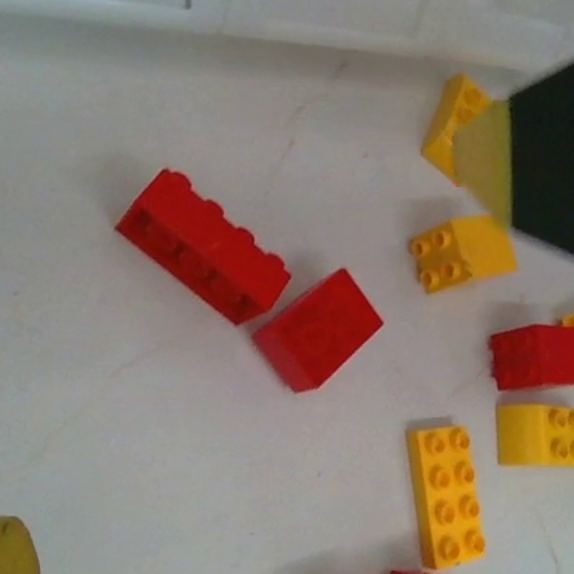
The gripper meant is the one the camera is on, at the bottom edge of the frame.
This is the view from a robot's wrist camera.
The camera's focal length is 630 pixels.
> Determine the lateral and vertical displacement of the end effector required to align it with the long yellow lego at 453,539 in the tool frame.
right: 0.051 meters, then down: 0.150 meters
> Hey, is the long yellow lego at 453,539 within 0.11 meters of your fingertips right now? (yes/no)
no
